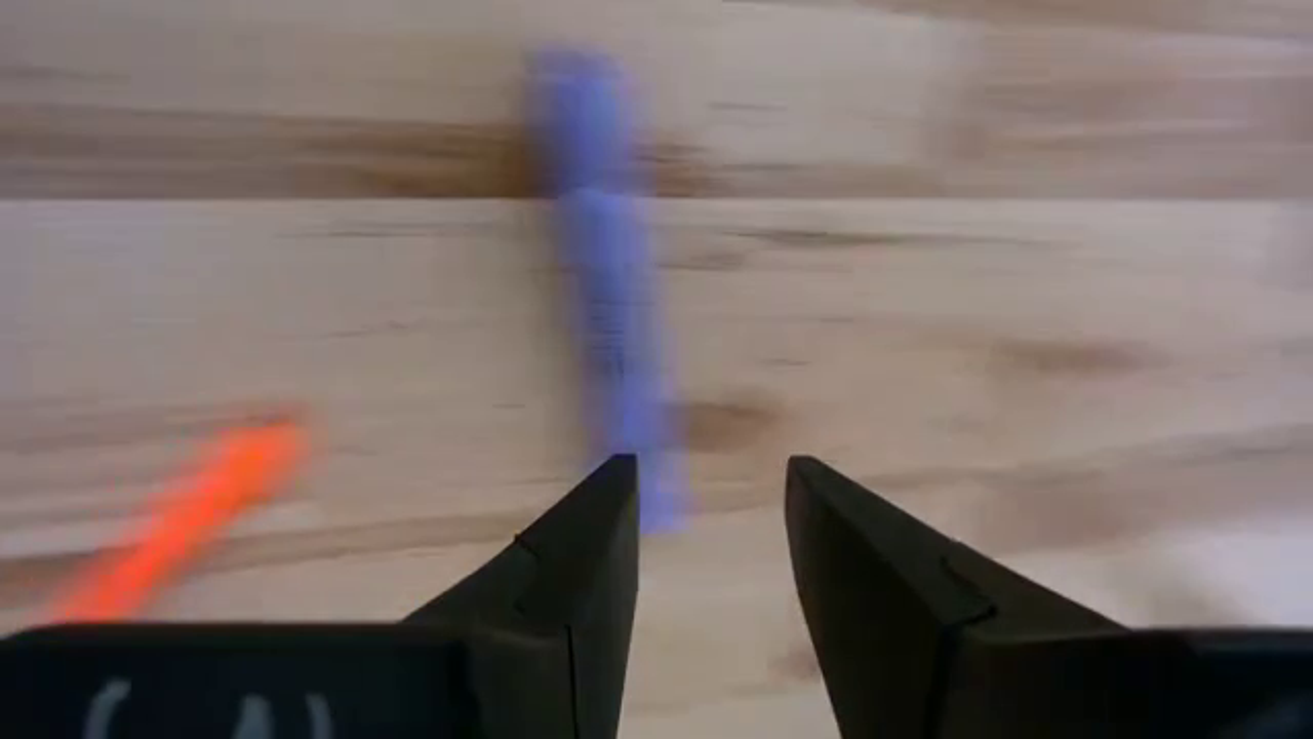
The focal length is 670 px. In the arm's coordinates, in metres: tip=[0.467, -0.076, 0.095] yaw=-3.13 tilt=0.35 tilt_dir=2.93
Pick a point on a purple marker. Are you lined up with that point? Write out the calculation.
Purple marker: pixel (606, 288)
Going straight down, the gripper lands at: (598, 327)
Error right in the picture ≈ 0.002 m
Error up in the picture ≈ 0.011 m
Picture right, in the arm's axes = (cos(yaw), sin(yaw)) = (cos(-3.13), sin(-3.13)) = (-1.000, -0.012)
Picture up, in the arm's axes = (-sin(yaw), cos(yaw)) = (0.012, -1.000)
Move = error right × picture right + error up × picture up = 0.002 × (-1.000, -0.012) + 0.011 × (0.012, -1.000) = (-0.002, -0.011) m
Goal = tip + move = (0.467, -0.076) + (-0.002, -0.011) = (0.465, -0.087) m
Length of the move = √((-0.002)² + (-0.011)²) = 0.011 m
Lined up (within 0.02 m)? 0.011 < 0.02, so yes
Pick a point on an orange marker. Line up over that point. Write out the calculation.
Orange marker: pixel (175, 514)
Going straight down, the gripper lands at: (598, 327)
Error right in the picture ≈ -0.113 m
Error up in the picture ≈ -0.042 m
Picture right, in the arm's axes = (cos(yaw), sin(yaw)) = (cos(-3.13), sin(-3.13)) = (-1.000, -0.012)
Picture up, in the arm's axes = (-sin(yaw), cos(yaw)) = (0.012, -1.000)
Move = error right × picture right + error up × picture up = -0.113 × (-1.000, -0.012) + (-0.042) × (0.012, -1.000) = (0.112, 0.043) m
Goal = tip + move = (0.467, -0.076) + (0.112, 0.043) = (0.579, -0.033) m
Length of the move = √(0.112² + 0.043²) = 0.120 m
Lined up to begin with (within 0.02 m)? 0.120 ≥ 0.02, so no
